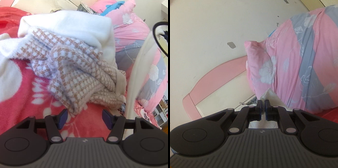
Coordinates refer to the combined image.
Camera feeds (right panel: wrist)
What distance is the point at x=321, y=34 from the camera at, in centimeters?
27.0
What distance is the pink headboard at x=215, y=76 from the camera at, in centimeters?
74.7
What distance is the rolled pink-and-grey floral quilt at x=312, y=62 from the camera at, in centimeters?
30.3
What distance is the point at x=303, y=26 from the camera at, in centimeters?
34.1
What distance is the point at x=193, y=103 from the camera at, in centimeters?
67.2
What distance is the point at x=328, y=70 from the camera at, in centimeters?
26.9
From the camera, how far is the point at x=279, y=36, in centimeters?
44.2
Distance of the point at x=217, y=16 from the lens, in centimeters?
81.1
